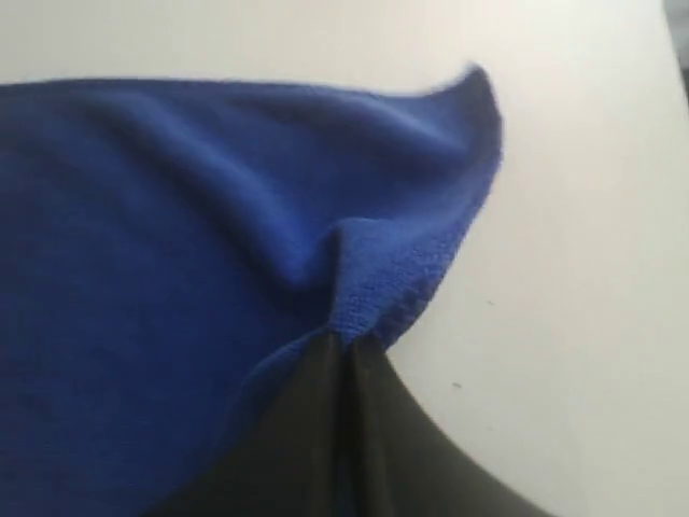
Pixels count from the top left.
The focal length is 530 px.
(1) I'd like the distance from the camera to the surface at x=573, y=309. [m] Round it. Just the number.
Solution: 0.20
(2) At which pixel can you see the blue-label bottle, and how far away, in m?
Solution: No blue-label bottle in view.
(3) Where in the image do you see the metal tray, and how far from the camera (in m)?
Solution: Not in view.
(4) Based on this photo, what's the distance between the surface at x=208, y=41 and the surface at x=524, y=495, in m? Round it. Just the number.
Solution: 0.21
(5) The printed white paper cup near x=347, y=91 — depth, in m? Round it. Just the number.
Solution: Printed white paper cup not found.
